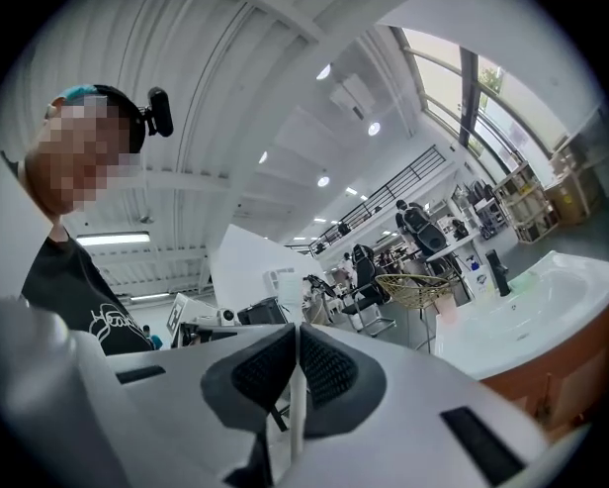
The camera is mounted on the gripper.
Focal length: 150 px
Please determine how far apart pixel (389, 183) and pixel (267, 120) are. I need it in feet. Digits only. 19.6
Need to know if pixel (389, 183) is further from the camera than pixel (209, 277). Yep
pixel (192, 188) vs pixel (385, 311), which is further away pixel (385, 311)
